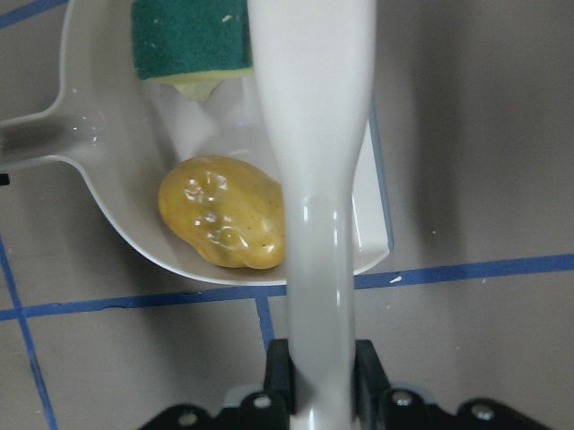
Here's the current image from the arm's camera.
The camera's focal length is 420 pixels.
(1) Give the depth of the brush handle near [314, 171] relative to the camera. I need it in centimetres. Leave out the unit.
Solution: 13.1
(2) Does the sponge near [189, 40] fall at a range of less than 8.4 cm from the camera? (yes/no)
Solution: No
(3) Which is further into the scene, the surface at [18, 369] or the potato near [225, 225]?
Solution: surface at [18, 369]
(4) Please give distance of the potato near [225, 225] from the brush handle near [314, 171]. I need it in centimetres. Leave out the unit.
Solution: 13.0
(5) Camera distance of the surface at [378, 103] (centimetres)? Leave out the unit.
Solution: 25.5
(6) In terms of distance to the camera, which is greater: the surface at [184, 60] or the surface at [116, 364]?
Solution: surface at [116, 364]
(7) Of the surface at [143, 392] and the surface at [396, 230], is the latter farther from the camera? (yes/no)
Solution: No
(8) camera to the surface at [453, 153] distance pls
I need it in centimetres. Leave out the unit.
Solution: 24.9
